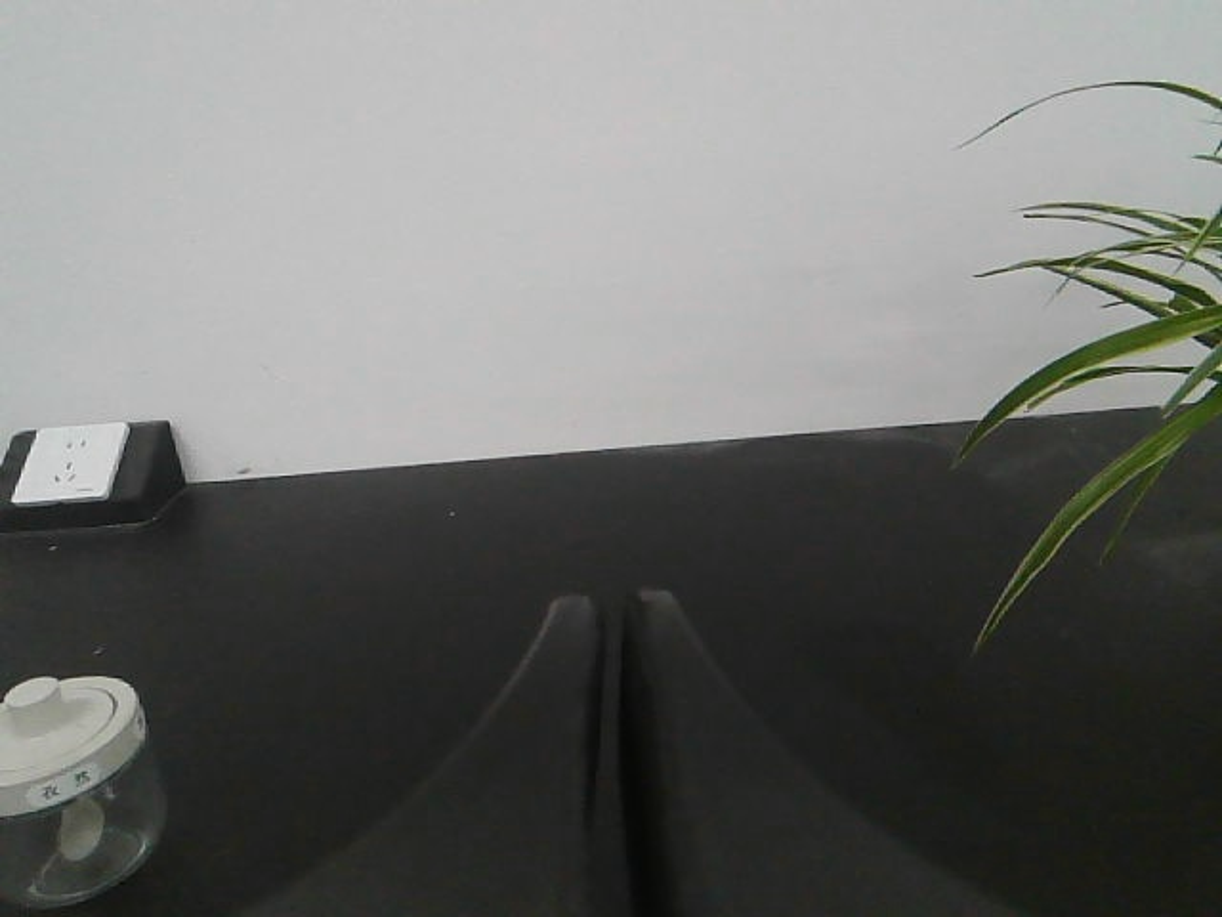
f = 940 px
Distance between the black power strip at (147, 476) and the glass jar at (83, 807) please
Approximately 49.5 centimeters.
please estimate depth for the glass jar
Approximately 42.9 centimeters.
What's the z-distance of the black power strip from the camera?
Approximately 87.0 centimeters.
